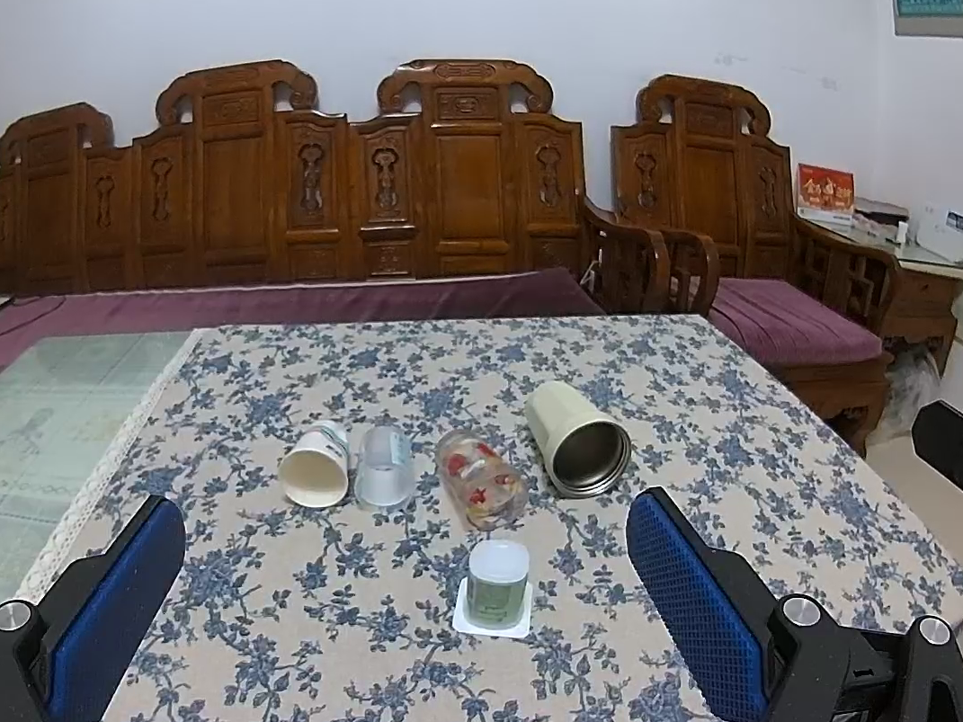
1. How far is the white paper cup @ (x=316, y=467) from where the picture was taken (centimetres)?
53.6 centimetres
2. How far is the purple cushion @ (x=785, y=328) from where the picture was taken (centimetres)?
112.5 centimetres
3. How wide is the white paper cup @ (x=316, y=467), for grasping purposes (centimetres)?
6.9 centimetres
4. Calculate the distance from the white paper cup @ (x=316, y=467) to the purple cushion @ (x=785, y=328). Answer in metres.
1.185 metres
